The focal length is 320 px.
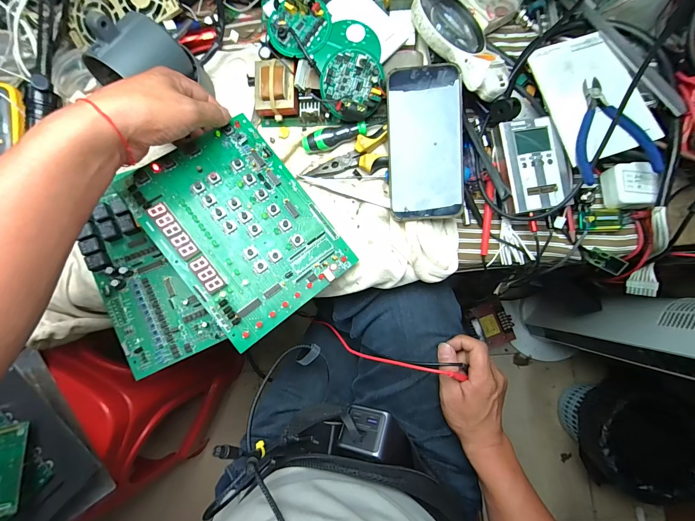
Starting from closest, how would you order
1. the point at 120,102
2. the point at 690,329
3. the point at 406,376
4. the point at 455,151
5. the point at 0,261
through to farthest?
the point at 0,261, the point at 120,102, the point at 455,151, the point at 406,376, the point at 690,329

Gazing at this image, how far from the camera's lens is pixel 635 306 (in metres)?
0.593

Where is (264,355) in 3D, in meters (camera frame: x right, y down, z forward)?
(-0.270, 0.310, 1.041)

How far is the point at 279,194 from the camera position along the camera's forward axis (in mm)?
357

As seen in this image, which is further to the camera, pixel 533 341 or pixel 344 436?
pixel 533 341

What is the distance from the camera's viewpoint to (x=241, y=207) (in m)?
0.346

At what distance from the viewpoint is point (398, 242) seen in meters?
0.365

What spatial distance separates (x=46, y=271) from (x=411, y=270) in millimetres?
328

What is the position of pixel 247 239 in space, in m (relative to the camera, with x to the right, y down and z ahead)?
(-0.107, -0.022, 0.342)

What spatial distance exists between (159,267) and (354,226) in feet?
0.752

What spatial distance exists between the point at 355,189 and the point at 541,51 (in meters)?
0.251

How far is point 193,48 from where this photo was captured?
15.91 inches

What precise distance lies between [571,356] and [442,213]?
2.946 feet

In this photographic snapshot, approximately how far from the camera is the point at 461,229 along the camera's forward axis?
386 mm

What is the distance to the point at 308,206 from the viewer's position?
1.190ft

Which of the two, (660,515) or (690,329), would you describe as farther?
(660,515)

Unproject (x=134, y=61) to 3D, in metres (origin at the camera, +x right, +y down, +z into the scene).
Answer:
(-0.217, -0.204, 0.325)

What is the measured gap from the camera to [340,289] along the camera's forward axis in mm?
394

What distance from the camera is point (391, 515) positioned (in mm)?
306

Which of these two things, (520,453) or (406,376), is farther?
(520,453)

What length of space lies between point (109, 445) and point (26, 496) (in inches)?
4.50

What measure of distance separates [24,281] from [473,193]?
41.8cm

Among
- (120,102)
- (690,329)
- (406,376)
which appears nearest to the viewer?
(120,102)
